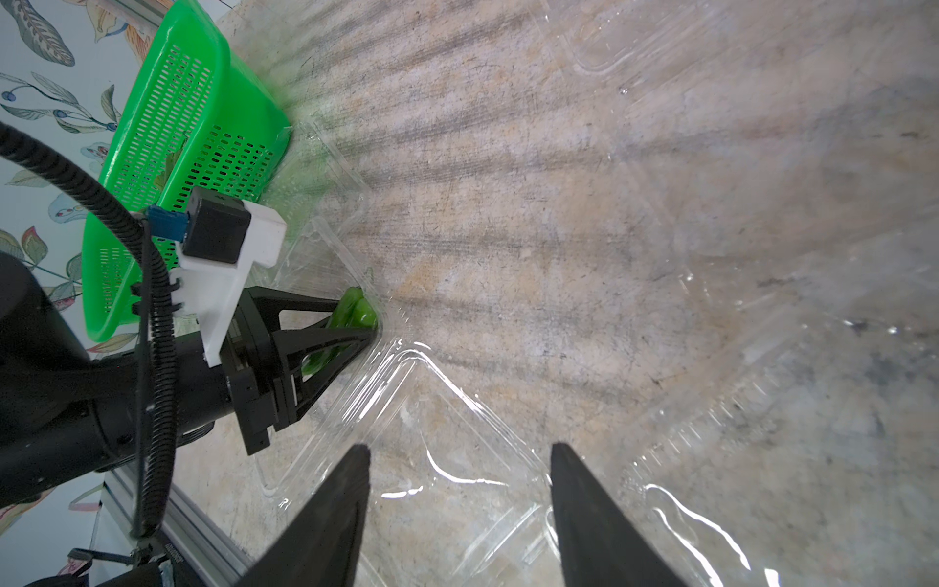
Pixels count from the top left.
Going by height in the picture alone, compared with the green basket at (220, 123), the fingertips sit lower.
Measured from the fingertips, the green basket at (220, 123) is 0.38 m away.
